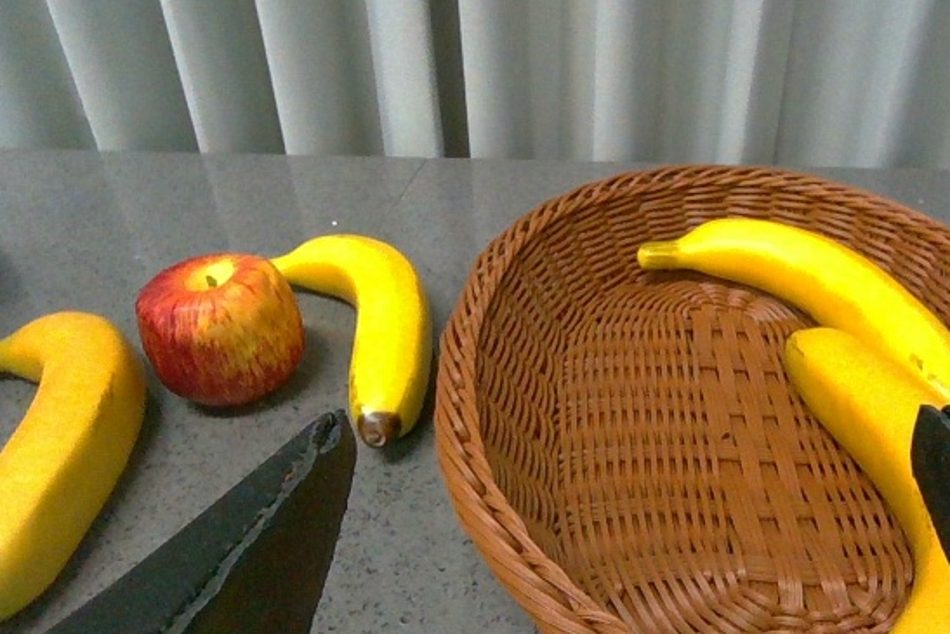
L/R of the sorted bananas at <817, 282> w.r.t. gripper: right
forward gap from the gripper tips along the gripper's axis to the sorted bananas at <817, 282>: 23.6 cm
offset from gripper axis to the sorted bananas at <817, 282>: 12.7 cm to the right, 11.7 cm down
